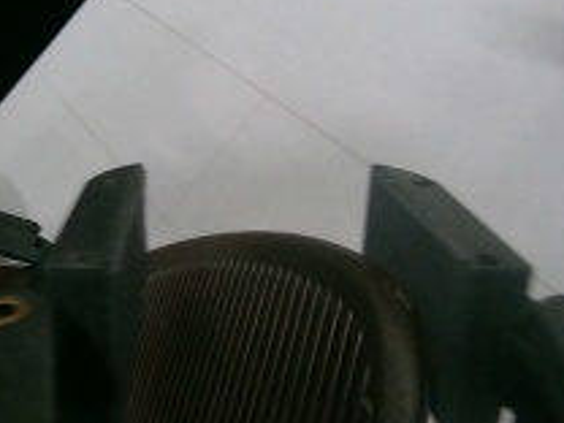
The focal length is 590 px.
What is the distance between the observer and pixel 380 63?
0.305 meters

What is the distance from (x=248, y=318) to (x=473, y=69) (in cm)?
22.2

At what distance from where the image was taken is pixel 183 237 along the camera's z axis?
32.7cm

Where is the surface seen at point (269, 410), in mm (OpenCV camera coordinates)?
(-2, 28, 85)

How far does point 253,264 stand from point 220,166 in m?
0.241

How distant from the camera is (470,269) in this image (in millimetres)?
75

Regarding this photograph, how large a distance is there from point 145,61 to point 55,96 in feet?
0.315

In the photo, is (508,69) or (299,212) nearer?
(508,69)

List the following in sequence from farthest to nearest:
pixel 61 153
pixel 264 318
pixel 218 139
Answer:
pixel 61 153
pixel 218 139
pixel 264 318

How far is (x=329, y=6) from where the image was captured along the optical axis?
0.338m

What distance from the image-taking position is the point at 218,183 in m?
0.330

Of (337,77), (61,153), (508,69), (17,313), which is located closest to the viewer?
(17,313)

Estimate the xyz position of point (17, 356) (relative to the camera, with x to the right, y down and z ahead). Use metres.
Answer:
(-0.028, 0.015, 0.060)

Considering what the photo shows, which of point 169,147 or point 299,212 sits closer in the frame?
point 299,212

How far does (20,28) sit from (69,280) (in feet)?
3.369

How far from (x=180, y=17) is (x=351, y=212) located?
0.215 meters

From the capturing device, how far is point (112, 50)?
435 millimetres

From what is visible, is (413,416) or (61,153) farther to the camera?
(61,153)

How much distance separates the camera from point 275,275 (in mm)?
93

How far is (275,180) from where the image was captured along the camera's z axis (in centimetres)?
31.0

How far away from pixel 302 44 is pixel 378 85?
61 mm

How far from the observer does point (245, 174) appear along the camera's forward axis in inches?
12.70

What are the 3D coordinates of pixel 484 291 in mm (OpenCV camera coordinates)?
(24, 10, 76)
